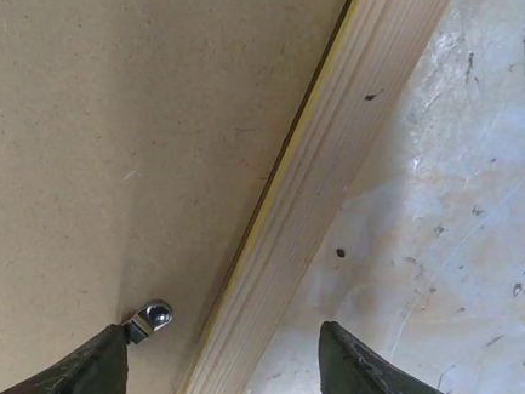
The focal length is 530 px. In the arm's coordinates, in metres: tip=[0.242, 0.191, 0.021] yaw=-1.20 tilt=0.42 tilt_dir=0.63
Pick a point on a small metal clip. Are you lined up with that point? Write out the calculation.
Small metal clip: pixel (152, 317)
Spot straight below the gripper: (222, 331)
Gap right in the picture: about -0.021 m
Gap up in the picture: about 0.001 m
Picture right, in the arm's axes = (cos(yaw), sin(yaw)) = (cos(-1.20), sin(-1.20)) = (0.362, -0.932)
Picture up, in the arm's axes = (-sin(yaw), cos(yaw)) = (0.932, 0.362)
Move = gap right * picture right + gap up * picture up = -0.021 * (0.362, -0.932) + 0.001 * (0.932, 0.362) = (-0.007, 0.020) m
New position = tip + move = (0.242, 0.191) + (-0.007, 0.020) = (0.235, 0.211) m
Length of the move = sqrt((-0.007)^2 + 0.020^2) = 0.021 m
Lined up (within 0.02 m)? 0.021 >= 0.02, so no
